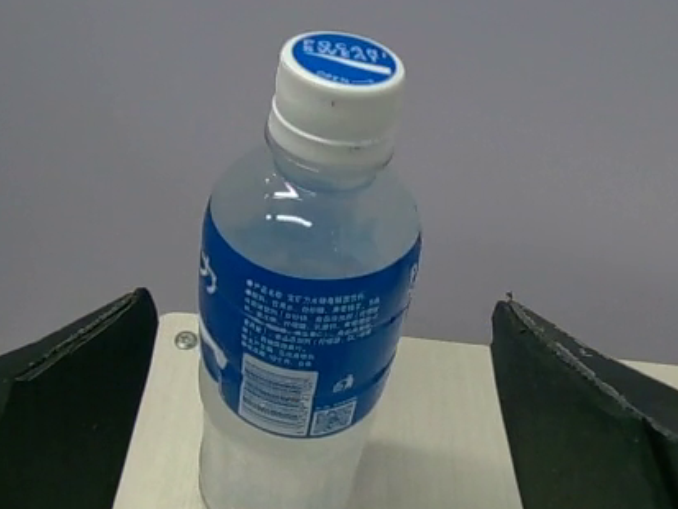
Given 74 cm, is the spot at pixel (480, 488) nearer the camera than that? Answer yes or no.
Yes

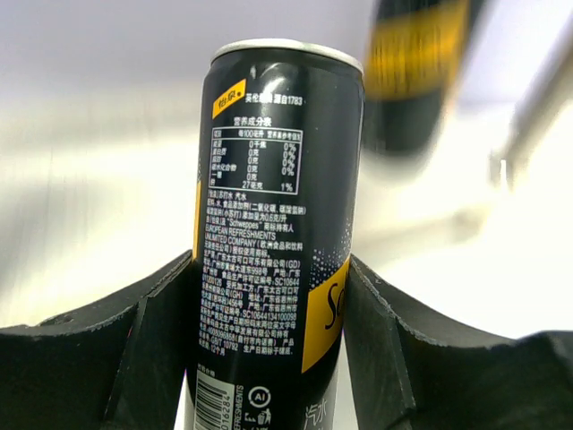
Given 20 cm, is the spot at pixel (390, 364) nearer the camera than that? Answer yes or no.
Yes

